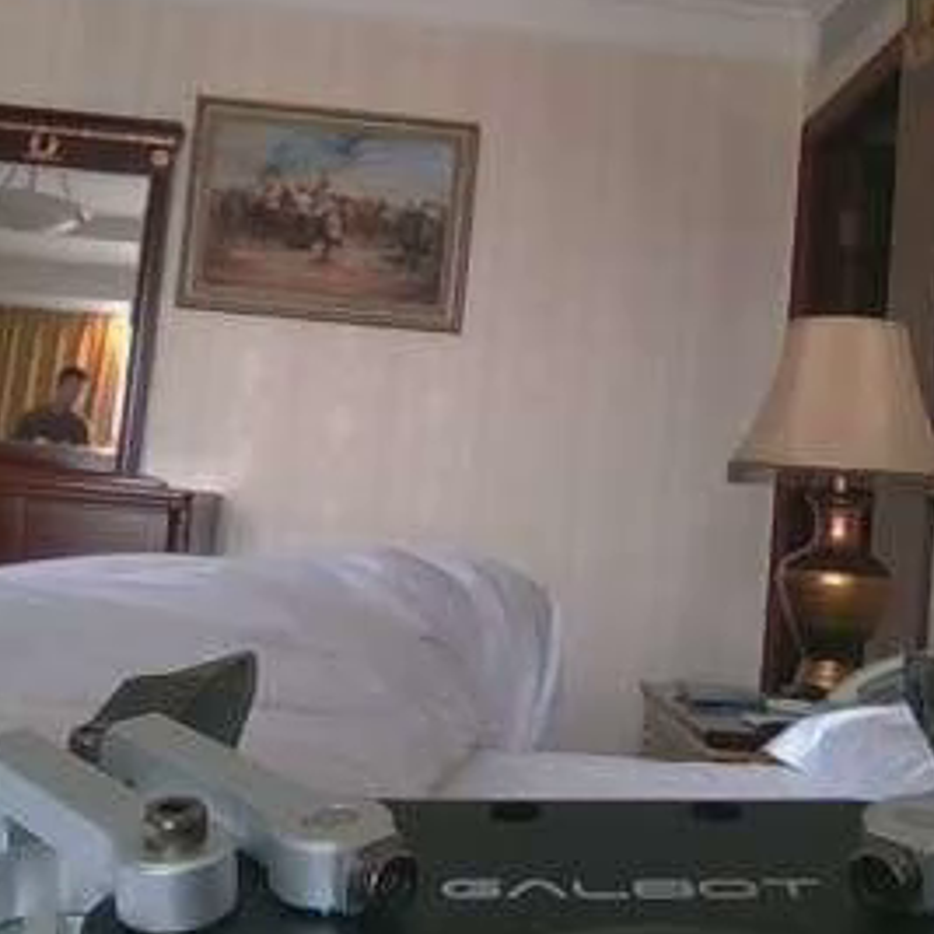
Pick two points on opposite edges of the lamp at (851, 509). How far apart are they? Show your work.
True size ≈ 55.0 cm
Opposite edges: (799, 319), (881, 615)
Apparent size = √((881 − 799)² + (615 − 319)²) = 307 px
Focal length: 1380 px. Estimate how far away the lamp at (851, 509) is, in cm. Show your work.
Distance = focal length × true size / apparent size = 1380 × 55.0 / 307 = 247.2 cm
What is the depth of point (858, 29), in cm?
342.7
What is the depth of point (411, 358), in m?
3.677
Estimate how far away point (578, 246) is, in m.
3.741
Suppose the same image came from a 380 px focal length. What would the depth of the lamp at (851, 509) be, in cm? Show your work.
Distance = focal length × true size / apparent size = 380 × 55.0 / 307 = 68.1 cm
